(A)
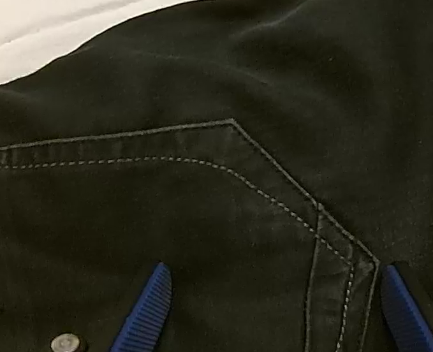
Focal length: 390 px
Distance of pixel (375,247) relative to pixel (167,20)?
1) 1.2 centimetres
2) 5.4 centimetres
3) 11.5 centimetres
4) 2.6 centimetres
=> 3)
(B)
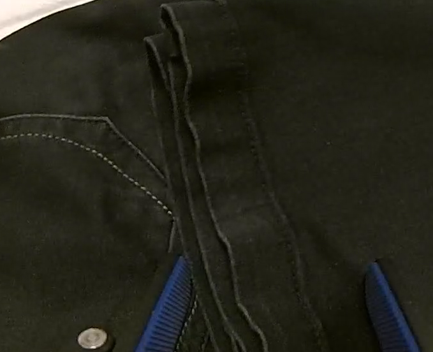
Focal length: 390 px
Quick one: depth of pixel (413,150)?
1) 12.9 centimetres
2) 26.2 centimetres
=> 1)
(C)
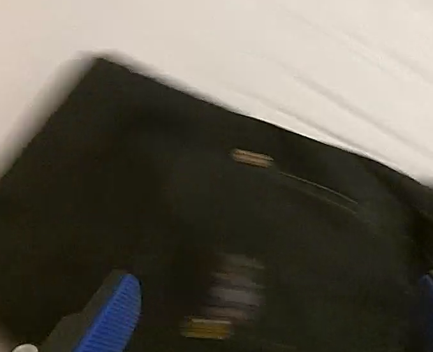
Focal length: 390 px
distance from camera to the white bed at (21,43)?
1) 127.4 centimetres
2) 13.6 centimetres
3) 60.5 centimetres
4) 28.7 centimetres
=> 4)
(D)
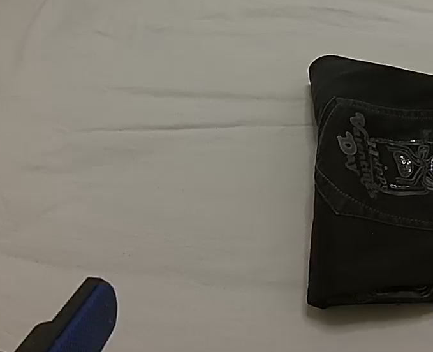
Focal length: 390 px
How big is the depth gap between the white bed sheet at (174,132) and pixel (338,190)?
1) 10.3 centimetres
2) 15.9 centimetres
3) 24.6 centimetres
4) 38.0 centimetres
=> 1)
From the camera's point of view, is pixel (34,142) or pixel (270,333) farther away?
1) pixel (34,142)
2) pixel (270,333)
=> 1)
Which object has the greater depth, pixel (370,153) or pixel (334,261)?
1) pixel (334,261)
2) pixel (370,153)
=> 2)
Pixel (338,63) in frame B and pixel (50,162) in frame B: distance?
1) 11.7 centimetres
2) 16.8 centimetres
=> 1)
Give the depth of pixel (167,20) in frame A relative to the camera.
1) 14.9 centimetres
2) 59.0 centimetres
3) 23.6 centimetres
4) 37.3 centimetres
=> 1)
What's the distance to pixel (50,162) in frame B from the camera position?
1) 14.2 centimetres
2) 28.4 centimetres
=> 1)
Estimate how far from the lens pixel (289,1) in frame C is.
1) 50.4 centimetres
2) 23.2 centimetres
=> 1)
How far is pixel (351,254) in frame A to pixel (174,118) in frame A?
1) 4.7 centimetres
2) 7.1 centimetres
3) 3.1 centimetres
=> 2)
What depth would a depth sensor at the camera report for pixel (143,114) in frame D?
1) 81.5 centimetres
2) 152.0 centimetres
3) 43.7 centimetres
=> 3)
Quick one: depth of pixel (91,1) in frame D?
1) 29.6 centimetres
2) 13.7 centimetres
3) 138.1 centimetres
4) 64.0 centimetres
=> 4)
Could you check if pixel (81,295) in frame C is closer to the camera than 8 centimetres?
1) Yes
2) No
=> 2)
